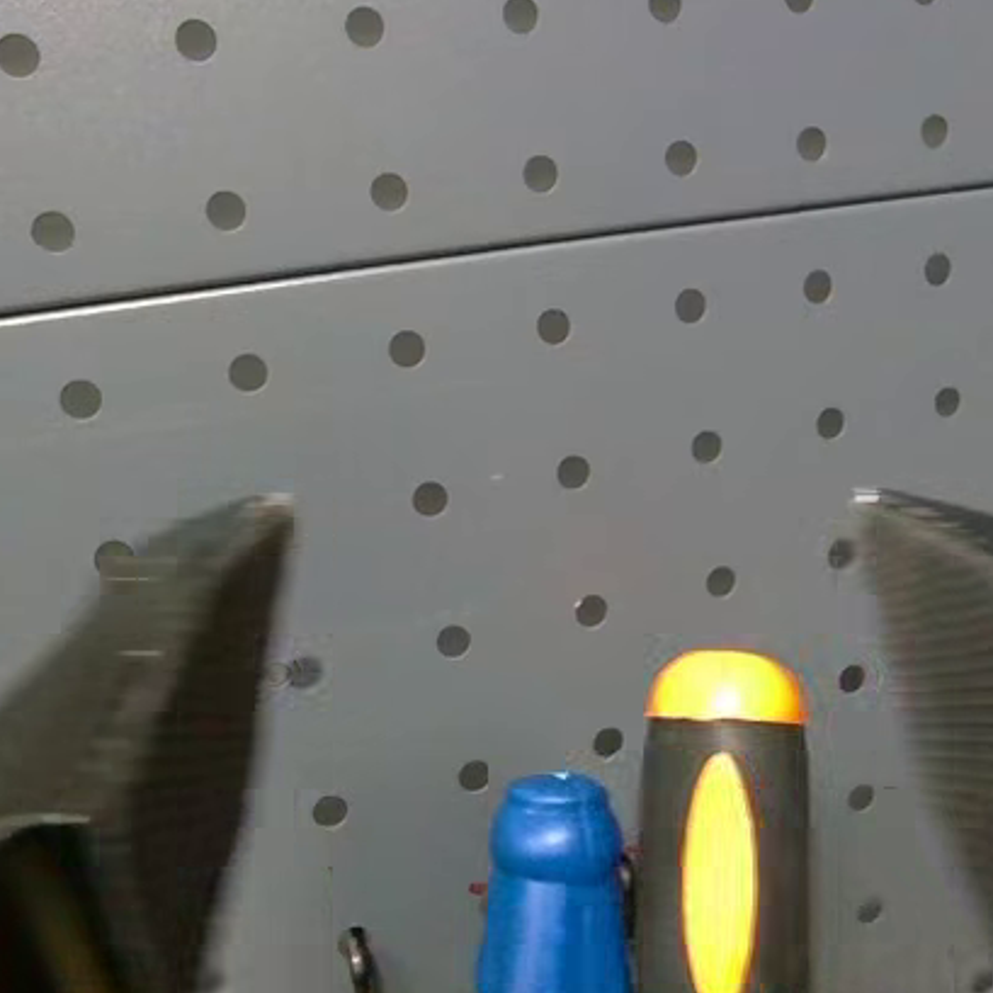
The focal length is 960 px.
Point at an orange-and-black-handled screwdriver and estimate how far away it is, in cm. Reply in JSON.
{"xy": [724, 831], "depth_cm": 13.4}
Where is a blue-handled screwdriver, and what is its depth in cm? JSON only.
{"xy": [554, 889], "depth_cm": 15.0}
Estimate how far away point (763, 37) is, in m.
0.190
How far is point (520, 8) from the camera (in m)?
0.179
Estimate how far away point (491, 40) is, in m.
0.179
